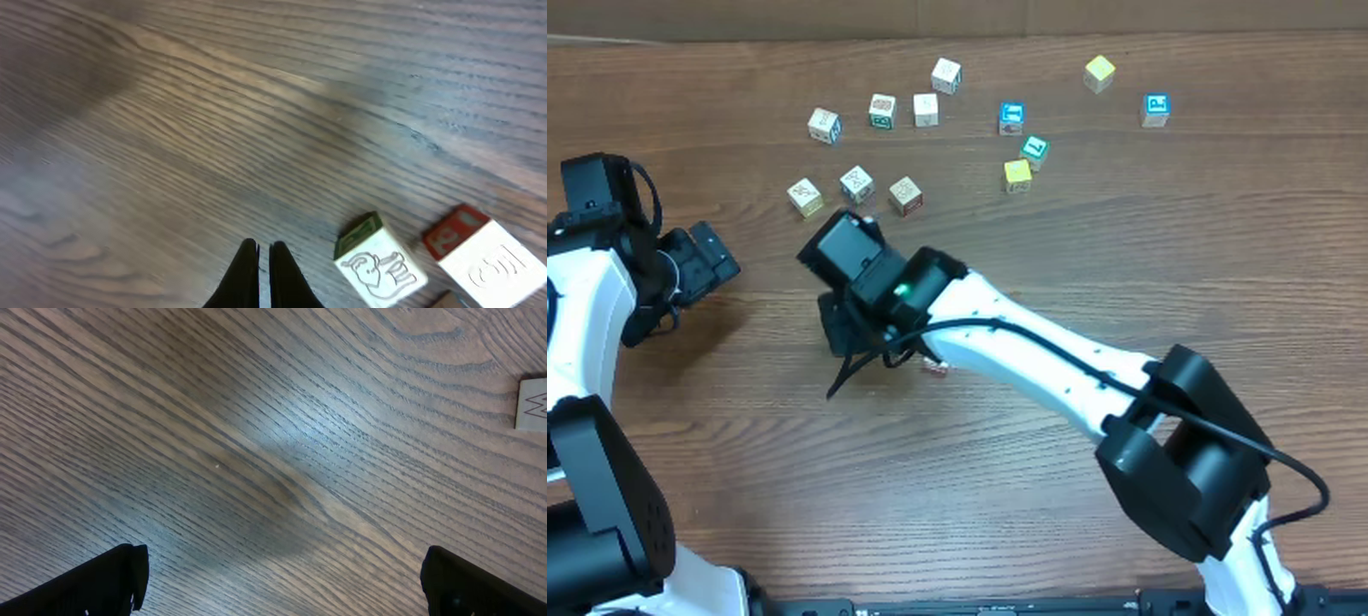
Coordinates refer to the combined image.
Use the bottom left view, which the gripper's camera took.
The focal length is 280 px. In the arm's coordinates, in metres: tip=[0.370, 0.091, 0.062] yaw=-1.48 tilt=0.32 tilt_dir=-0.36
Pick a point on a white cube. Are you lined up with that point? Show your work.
White cube: at (532, 405)
Spot straight below the gripper: (255, 501)
Gap right in the image ≈ 0.164 m
Gap up in the image ≈ 0.057 m
Image right, in the arm's axes = (cos(yaw), sin(yaw)) = (cos(-1.48), sin(-1.48)) = (0.091, -0.996)
Image up, in the arm's axes = (-sin(yaw), cos(yaw)) = (0.996, 0.091)
Move = gap right · image right + gap up · image up = 0.164 · (0.091, -0.996) + 0.057 · (0.996, 0.091) = (0.072, -0.158) m
New position = tip + move = (0.370, 0.091) + (0.072, -0.158) = (0.442, -0.067) m
Length of the move = √(0.072² + (-0.158)²) = 0.174 m
Lined up (within 0.02 m)? 0.174 ≥ 0.02, so no
